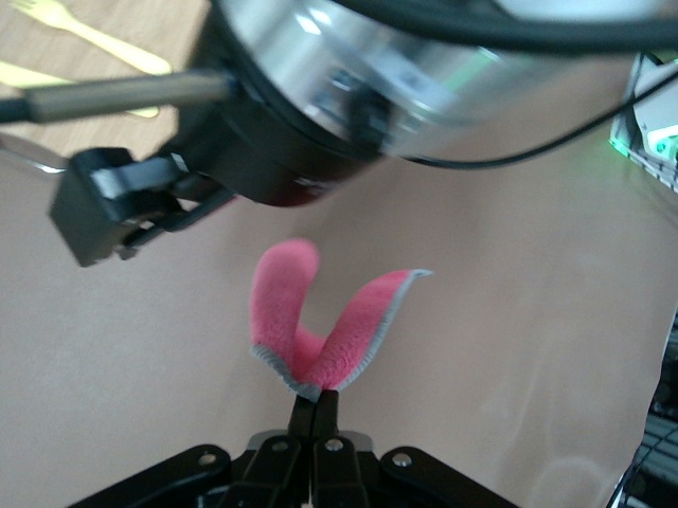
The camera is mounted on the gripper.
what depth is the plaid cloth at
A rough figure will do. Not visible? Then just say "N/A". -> N/A
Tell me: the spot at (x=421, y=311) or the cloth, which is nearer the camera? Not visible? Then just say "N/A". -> the cloth
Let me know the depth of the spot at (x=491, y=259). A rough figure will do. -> 621 mm
